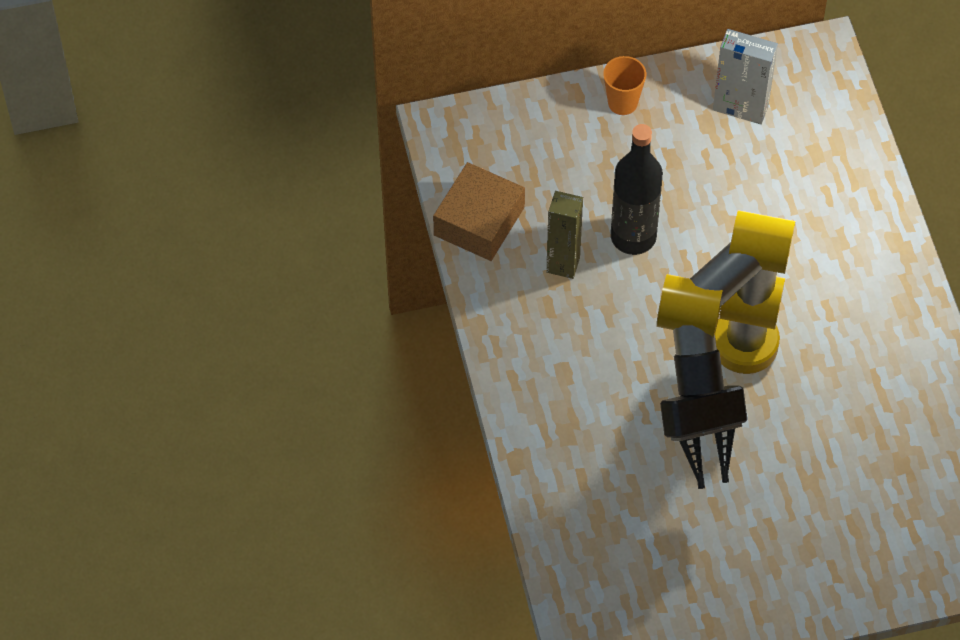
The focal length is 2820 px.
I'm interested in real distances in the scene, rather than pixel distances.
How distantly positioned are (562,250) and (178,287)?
1331 mm

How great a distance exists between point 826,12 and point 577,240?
1647mm

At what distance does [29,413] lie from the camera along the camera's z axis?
5.463 meters

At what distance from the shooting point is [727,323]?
4478 millimetres

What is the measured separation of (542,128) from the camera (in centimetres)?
470.8

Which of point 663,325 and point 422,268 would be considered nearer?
point 663,325

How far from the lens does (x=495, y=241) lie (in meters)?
4.548

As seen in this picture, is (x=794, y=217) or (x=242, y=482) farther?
(x=242, y=482)

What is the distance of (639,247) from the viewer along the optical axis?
14.977 feet

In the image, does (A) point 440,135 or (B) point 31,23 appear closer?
(A) point 440,135

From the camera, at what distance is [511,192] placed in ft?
14.995

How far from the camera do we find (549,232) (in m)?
4.458

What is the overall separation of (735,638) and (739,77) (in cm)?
95.5

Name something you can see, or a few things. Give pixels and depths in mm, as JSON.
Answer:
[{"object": "bottle", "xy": [636, 196], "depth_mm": 4431}, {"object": "box", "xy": [479, 211], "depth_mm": 4552}]

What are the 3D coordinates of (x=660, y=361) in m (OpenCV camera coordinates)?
(0.287, 0.066, 4.484)

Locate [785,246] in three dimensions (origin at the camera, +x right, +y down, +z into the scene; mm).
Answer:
(455, -110, 4199)

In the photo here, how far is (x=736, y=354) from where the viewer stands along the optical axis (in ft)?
14.598

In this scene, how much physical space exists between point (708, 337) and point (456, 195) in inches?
22.08
